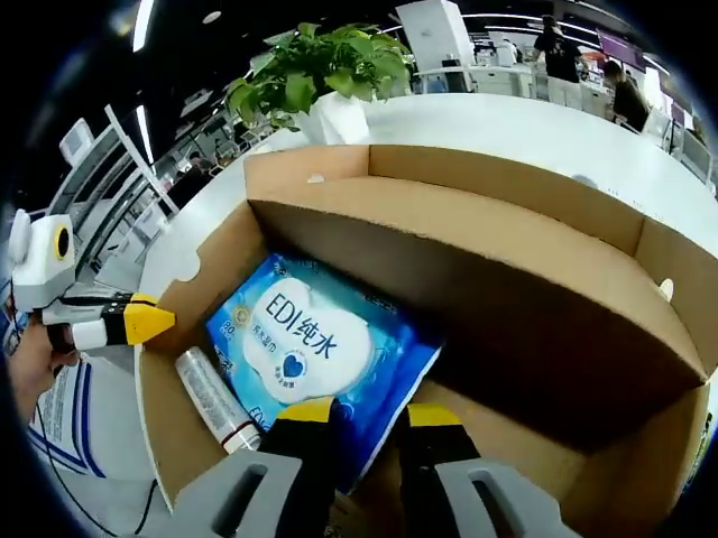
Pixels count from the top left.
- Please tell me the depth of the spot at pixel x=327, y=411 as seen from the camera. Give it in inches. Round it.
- I'd say 4 inches.
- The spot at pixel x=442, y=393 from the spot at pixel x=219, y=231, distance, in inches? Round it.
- About 8 inches.
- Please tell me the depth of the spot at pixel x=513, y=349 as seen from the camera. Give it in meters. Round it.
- Roughly 0.08 meters.
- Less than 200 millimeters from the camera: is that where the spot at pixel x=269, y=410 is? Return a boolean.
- true
